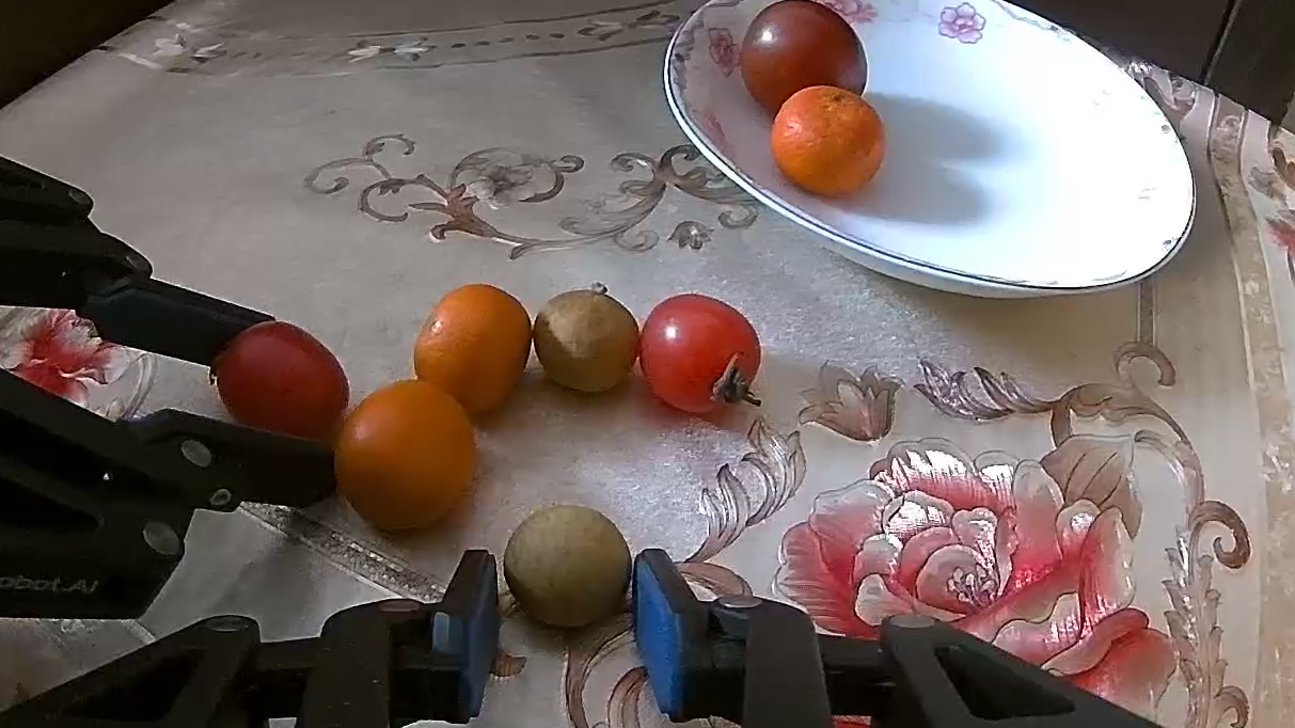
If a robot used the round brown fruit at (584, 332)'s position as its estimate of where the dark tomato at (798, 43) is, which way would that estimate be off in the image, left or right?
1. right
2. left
2
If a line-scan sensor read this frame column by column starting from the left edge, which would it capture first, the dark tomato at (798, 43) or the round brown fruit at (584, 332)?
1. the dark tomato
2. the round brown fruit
2
